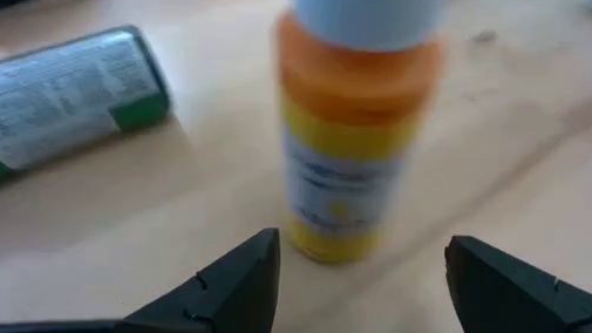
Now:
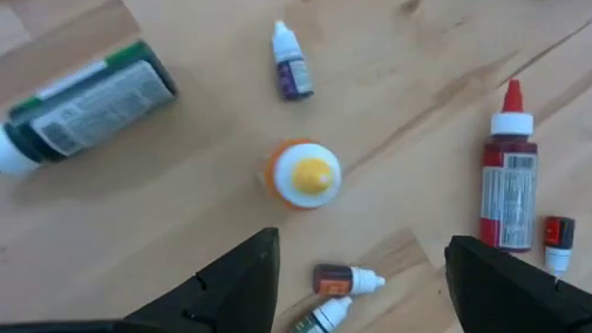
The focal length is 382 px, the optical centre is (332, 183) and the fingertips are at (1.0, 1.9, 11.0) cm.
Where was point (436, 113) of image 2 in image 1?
[573, 137]
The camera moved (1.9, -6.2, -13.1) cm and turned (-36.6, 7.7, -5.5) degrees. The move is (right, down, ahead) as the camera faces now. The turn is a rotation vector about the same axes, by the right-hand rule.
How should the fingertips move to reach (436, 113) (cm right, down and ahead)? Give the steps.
Same point in image 1: (573, 137)
Lens distortion: small
With the camera's turn undone = (573, 137) rotated by (36.6, -7.7, 5.5) degrees = (585, -127)
Parallax in y = -127 − 113 = -240 px
Pixels from centre = -127 − 183 = -310 px
Depth = (focal length × move down − pixels from centre × move ahead) / parallax = (382 × (-6.2) − (-310) × (-13.1)) / (-240) = (-2368.4 − 4061) / (-240) = -6429.4 / (-240) = 26.8 cm
Right of the camera = (x − centre x) × depth / focal length = (436 − 332) × 26.8 / 382 = 7.3 cm
Down from the camera = (y − centre y) × depth / focal length = (113 − 183) × 26.8 / 382 = -4.9 cm
Offset = (right, down, depth) − fingertips = (7.3, -4.9, 26.8) − (1.0, 1.9, 11.0) = (6.3, -6.8, 15.8) cm
Is that point where the fingertips would close? no
